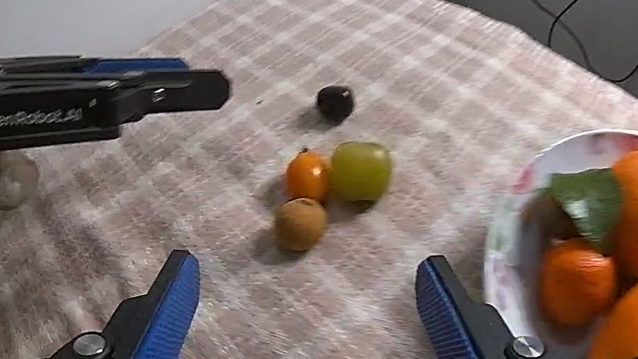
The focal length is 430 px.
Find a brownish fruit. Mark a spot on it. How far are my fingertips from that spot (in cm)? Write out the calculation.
Where the fingertips would meet: pixel (307, 269), depth: about 12.9 cm
Brownish fruit: pixel (302, 218), depth: about 20.2 cm
Ahead = object depth - fingertip depth = 20.2 - 12.9 = 7.3 cm
Right of the fingertips: about -0.2 cm
Down from the fingertips: about -0.4 cm
Total distance = sqrt(ahead^2 + right^2 + down^2) = sqrt(7.3^2 + (-0.2)^2 + (-0.4)^2) = 7.3 cm
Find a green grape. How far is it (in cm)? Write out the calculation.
Location: (361, 165)
Edge pixels: (332, 170), (391, 172)
Span in pixels = sqrt((391 - 332)^2 + (172 - 170)^2) = 59 px
Real span: about 3.0 cm
Distance from the camera = focal length * real span / span in pixels = 430 * 3.0 / 59 = 21.9 cm
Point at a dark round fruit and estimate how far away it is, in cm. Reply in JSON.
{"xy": [334, 99], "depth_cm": 26.1}
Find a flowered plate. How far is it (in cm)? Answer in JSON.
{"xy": [516, 241], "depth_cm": 17.0}
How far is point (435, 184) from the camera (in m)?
0.228
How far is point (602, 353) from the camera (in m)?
0.112
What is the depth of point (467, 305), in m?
0.090
